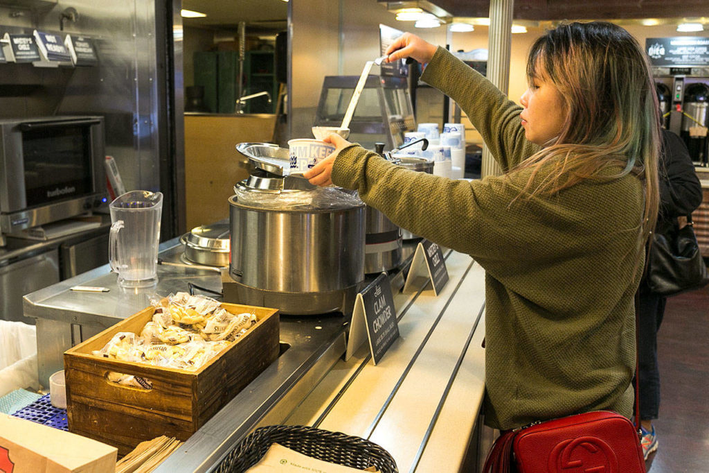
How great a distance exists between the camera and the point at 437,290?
2.22 m

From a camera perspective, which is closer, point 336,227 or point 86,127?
point 336,227

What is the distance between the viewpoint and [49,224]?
362cm

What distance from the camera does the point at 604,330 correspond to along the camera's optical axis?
1350mm

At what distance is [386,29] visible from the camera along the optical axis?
4184 mm

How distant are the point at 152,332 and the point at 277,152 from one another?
23.9 inches

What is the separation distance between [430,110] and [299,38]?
5.50 ft

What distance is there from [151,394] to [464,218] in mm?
617

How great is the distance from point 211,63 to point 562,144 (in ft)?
25.0

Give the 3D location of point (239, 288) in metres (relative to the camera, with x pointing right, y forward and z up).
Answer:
(-0.27, 1.55, -0.12)

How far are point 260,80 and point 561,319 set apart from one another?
24.5 feet

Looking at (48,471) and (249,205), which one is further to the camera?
(249,205)

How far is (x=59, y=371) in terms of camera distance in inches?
57.5

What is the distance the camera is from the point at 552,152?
1235 mm

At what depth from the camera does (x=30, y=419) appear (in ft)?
4.36

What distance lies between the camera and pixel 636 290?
1.44 metres

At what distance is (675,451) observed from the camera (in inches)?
117

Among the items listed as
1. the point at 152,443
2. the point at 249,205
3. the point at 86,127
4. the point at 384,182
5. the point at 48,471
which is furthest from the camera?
the point at 86,127

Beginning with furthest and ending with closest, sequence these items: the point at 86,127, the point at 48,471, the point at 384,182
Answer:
1. the point at 86,127
2. the point at 384,182
3. the point at 48,471

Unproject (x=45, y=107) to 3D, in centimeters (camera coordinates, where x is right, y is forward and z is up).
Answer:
(-188, 403, 78)

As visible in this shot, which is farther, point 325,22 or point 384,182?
point 325,22

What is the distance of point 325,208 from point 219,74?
7.23m

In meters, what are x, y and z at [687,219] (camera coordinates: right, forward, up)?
(1.38, 2.76, 0.07)
